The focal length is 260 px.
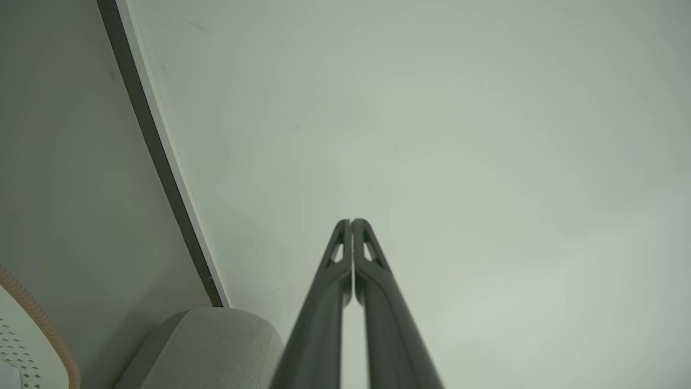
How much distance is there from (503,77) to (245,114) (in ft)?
1.875

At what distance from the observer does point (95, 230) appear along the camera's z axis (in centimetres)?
51.2

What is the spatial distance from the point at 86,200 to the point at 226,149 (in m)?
0.293

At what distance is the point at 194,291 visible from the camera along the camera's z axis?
0.861 metres

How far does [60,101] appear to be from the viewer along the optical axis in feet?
1.427

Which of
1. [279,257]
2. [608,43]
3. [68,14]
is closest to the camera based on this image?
[68,14]

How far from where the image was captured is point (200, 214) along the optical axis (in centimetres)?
75.7

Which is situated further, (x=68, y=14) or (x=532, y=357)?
(x=532, y=357)

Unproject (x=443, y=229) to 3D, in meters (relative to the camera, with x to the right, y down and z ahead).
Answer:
(0.281, 0.070, 0.759)

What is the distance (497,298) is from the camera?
901mm

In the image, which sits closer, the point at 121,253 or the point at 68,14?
the point at 68,14

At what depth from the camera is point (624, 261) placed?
799 millimetres

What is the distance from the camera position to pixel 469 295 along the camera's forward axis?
0.898 metres

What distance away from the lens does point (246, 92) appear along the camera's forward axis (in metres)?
0.581

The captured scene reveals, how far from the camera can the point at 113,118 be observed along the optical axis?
0.548 metres

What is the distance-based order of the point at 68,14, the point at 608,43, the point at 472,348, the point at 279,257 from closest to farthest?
the point at 68,14 < the point at 608,43 < the point at 279,257 < the point at 472,348

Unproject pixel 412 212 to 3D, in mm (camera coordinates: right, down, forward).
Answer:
(184, 21, 734)

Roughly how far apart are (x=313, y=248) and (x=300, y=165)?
0.274 metres

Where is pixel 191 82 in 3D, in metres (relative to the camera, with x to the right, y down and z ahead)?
(-0.342, -0.270, 0.572)

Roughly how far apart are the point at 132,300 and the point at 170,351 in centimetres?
15.8

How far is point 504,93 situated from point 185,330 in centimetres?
90.6

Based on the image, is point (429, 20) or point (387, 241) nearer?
point (429, 20)

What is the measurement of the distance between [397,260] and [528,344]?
731 millimetres
